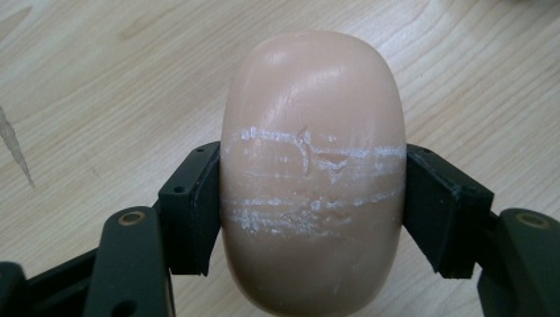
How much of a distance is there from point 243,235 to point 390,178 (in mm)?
40

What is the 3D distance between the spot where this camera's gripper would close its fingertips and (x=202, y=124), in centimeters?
7.5

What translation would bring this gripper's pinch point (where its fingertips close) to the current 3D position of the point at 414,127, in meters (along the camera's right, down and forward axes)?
(0.061, -0.018, 0.039)

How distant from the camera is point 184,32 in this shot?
0.545 ft

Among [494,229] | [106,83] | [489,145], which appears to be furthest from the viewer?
[106,83]

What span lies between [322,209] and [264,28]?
128mm

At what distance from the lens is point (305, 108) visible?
0.228ft

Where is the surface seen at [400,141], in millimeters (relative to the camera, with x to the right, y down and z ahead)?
(32, -4, 76)

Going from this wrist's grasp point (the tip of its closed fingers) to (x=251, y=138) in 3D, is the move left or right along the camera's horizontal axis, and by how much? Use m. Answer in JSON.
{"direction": "left", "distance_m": 0.017}

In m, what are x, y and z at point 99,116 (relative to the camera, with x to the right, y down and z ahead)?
(-0.105, -0.024, 0.166)

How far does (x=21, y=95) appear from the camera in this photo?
172mm

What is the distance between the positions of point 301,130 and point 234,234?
3.2 cm

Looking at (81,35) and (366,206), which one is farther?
(81,35)

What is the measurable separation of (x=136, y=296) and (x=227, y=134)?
0.042 m

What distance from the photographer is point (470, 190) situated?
64mm

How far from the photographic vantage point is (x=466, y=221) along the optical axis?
0.065 m

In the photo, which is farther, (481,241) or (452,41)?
(452,41)

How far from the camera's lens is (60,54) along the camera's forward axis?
17.2 centimetres

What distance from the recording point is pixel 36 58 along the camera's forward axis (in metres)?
0.173

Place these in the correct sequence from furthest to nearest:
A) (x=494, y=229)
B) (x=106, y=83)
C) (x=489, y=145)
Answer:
(x=106, y=83) > (x=489, y=145) > (x=494, y=229)

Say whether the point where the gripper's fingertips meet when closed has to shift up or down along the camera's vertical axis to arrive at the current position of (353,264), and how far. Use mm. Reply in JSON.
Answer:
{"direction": "down", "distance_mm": 25}

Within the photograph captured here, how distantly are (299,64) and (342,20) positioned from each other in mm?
106

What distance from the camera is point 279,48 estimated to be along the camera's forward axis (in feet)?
0.250

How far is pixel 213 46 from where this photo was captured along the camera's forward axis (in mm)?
164

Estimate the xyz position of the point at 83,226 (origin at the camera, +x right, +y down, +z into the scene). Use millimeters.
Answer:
(-111, 38, 161)

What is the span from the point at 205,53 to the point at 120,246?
0.132 meters
